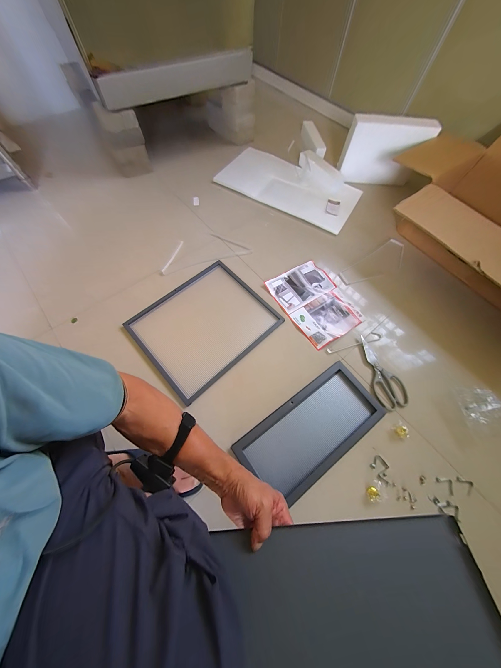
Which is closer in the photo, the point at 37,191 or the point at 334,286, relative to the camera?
the point at 334,286

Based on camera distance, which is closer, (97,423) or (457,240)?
(97,423)

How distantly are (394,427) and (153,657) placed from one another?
0.582m

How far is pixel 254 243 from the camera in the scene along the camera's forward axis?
2.517 feet

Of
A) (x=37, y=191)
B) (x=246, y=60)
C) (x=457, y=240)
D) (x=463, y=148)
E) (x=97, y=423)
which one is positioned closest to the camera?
(x=97, y=423)

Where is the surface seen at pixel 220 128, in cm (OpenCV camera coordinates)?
(-14.2, -99.0, 102.4)

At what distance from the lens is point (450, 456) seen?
1.963ft

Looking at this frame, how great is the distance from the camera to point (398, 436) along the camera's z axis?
528 millimetres

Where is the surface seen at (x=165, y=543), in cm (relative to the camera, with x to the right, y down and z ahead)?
(-7.9, 19.5, 19.8)

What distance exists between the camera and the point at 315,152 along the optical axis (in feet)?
3.056

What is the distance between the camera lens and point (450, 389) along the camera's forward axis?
0.581m

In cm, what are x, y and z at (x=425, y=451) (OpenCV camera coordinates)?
(42.6, 28.5, 51.8)

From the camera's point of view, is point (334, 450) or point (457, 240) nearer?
point (334, 450)

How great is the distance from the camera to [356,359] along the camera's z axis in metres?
0.610

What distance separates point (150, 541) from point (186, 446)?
13.2 cm

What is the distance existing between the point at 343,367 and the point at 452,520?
13.34 inches

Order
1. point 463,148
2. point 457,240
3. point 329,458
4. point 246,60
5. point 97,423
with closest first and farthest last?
point 97,423, point 329,458, point 457,240, point 463,148, point 246,60

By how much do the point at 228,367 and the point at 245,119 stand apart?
1126 millimetres

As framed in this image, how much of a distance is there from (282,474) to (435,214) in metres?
0.847

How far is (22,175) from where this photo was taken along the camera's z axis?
80.1 centimetres

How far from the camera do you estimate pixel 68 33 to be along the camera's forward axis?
96.0 cm

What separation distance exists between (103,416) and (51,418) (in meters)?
0.068

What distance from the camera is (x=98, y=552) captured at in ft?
0.638
